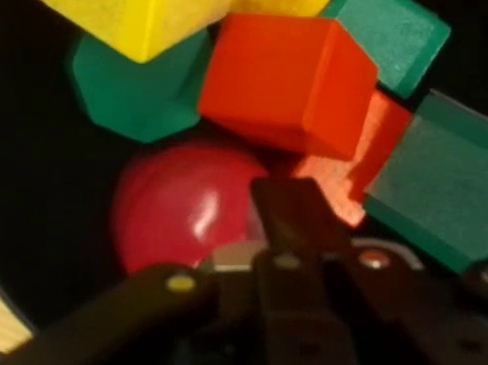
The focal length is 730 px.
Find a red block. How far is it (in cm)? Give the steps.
Pixel: (291, 73)
Edge pixels: (211, 56), (368, 103)
Span in pixels = sqrt((368 - 211)^2 + (103 - 56)^2) = 164 px
Physical span: about 4.2 cm
Depth = focal length * physical span / span in pixels = 730 * 4.2 / 164 = 18.7 cm
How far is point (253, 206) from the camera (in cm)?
15.8
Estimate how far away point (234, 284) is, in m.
0.129
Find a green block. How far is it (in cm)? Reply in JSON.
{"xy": [474, 190], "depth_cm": 18.2}
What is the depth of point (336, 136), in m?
0.181
